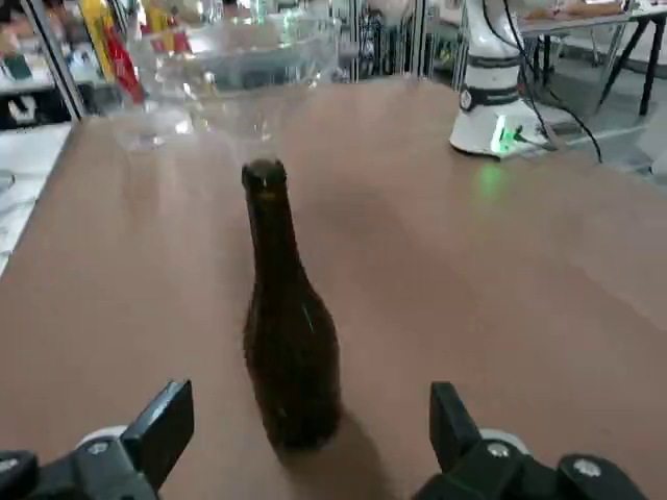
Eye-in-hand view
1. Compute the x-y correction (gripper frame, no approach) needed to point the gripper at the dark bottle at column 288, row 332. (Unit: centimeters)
3.4 centimeters left; 3.7 centimeters down
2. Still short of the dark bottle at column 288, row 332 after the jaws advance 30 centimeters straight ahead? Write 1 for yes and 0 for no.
0
